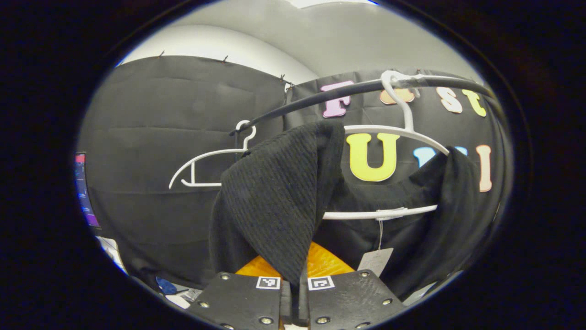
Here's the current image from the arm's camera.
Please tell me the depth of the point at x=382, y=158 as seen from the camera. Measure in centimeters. 70.1 centimeters
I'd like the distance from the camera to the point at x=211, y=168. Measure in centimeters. 81.5 centimeters
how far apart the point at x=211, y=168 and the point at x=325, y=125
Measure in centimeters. 88.8 centimeters
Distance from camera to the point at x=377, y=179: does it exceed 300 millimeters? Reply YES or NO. YES
